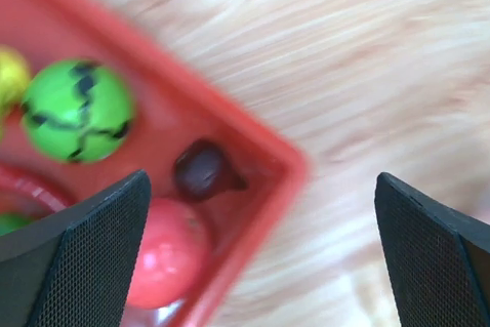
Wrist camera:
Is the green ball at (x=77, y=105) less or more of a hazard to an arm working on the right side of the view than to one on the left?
less

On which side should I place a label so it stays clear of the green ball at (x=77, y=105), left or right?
right

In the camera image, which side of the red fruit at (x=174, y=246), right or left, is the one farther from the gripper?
left

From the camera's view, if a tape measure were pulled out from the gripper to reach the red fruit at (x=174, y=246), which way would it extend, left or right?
left

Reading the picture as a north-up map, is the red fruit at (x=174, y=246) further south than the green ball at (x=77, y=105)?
yes

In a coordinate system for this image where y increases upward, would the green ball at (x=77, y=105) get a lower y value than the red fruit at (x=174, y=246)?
no

